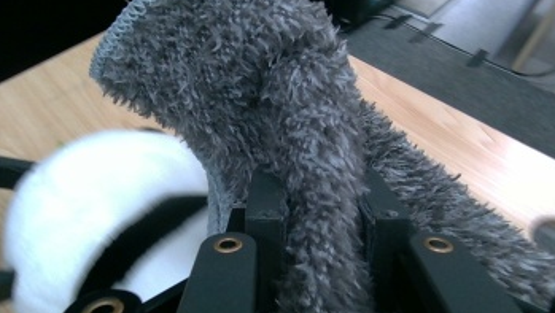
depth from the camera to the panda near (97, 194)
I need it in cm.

About 19.4 cm from the camera.

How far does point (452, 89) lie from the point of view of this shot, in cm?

It's 130.5 cm away.

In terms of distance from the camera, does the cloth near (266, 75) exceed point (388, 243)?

yep

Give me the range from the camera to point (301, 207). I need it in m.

Roughly 0.080 m from the viewpoint.

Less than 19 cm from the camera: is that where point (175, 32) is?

yep

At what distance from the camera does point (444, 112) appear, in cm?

Somewhere near 36.3 cm.

